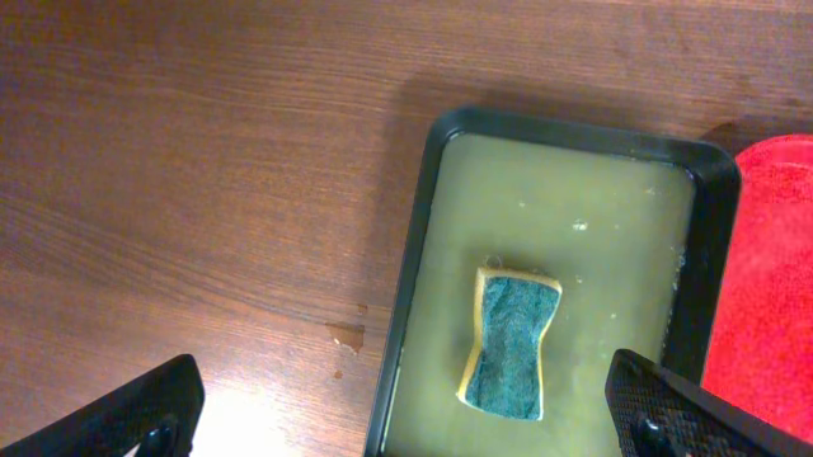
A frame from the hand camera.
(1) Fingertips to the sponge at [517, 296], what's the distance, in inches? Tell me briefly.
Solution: Measured at the fingertips, my distance to the sponge at [517, 296] is 7.4 inches.
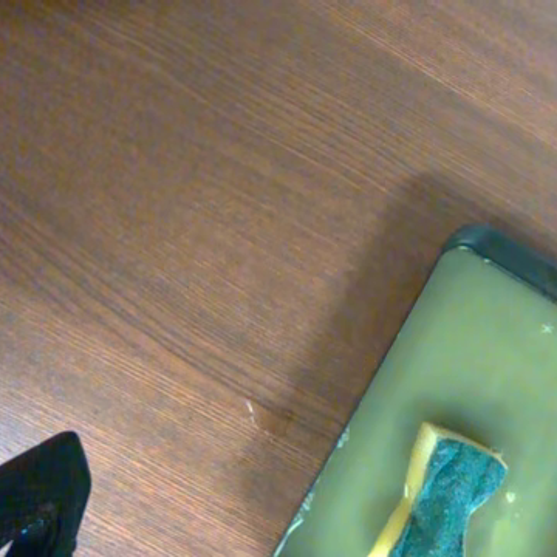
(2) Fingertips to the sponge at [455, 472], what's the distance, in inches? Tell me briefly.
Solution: Measured at the fingertips, my distance to the sponge at [455, 472] is 9.4 inches.
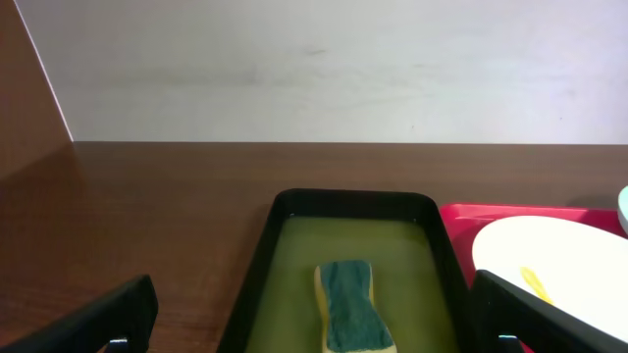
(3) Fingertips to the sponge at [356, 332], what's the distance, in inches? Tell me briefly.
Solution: Measured at the fingertips, my distance to the sponge at [356, 332] is 6.6 inches.
